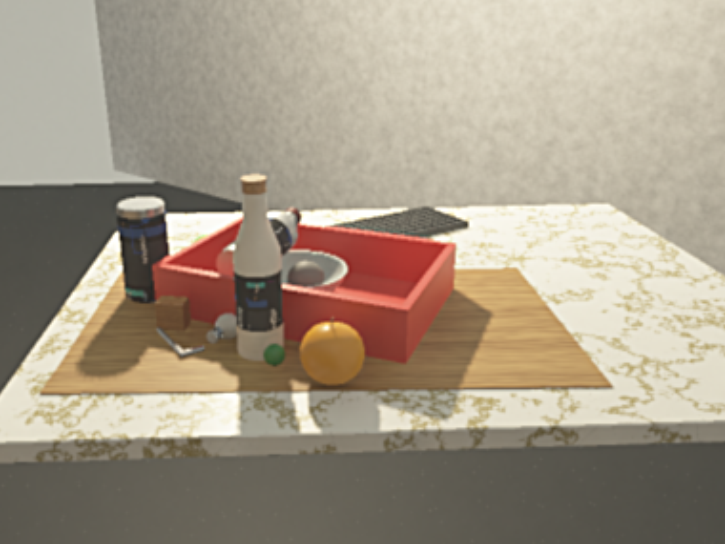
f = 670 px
* **camera-to-bottle near (256, 275) distance:** 807 millimeters.
* **3D distance between the bottle near (256, 275) and the block near (172, 313):** 177 millimeters.
* **distance from camera to the jar near (142, 245):** 960 millimeters.
